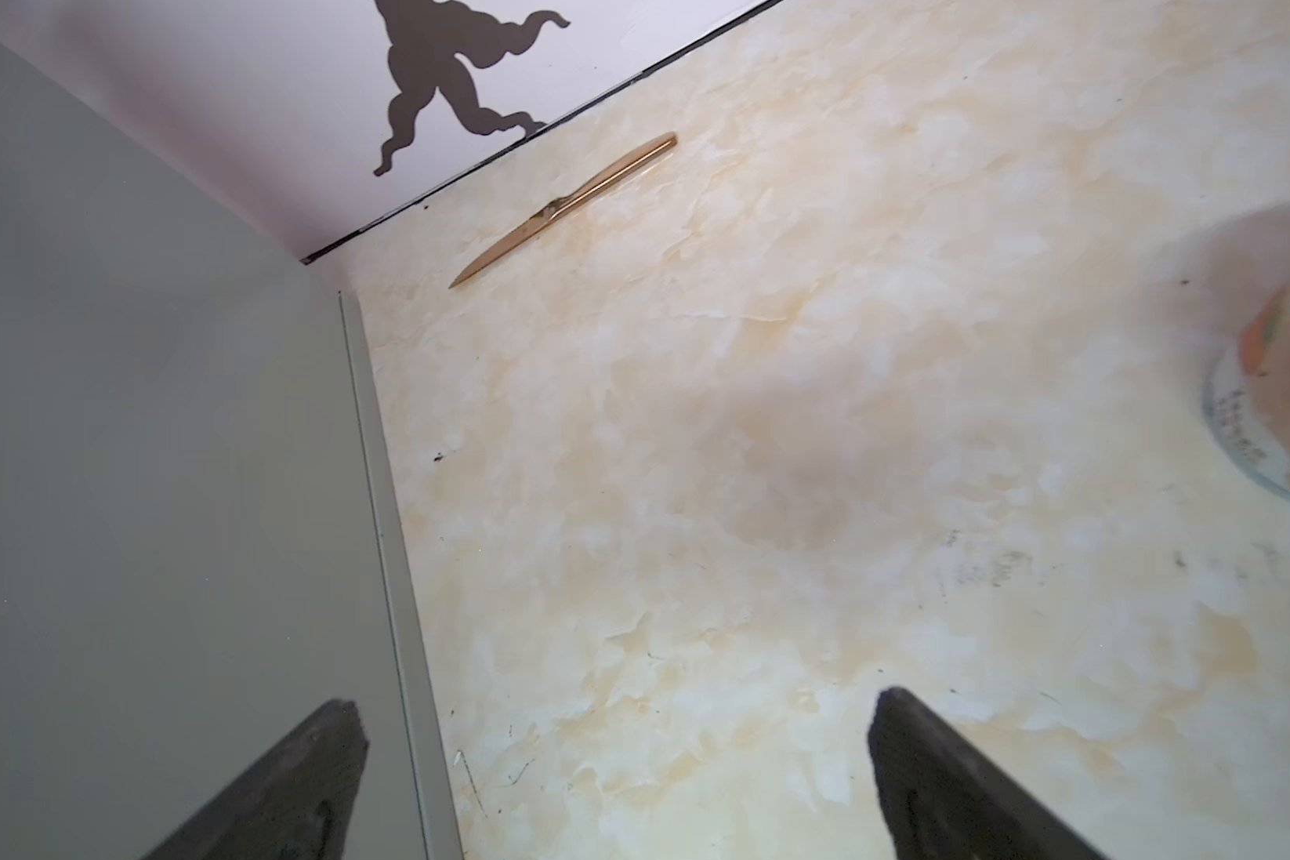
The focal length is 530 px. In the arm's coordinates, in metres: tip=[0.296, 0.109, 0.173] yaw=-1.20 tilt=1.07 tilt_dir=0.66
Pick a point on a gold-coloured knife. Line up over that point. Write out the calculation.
Gold-coloured knife: pixel (654, 147)
Spot straight below the gripper: (793, 735)
Error right in the image ≈ -0.035 m
Error up in the image ≈ 0.369 m
Image right, in the arm's axes = (cos(yaw), sin(yaw)) = (cos(-1.20), sin(-1.20)) = (0.362, -0.932)
Image up, in the arm's axes = (-sin(yaw), cos(yaw)) = (0.932, 0.362)
Move = error right × image right + error up × image up = -0.035 × (0.362, -0.932) + 0.369 × (0.932, 0.362) = (0.331, 0.166) m
New position = tip + move = (0.296, 0.109) + (0.331, 0.166) = (0.627, 0.275) m
Distance to move = √(0.331² + 0.166²) = 0.370 m
Lined up to begin with (within 0.02 m)? 0.370 ≥ 0.02, so no
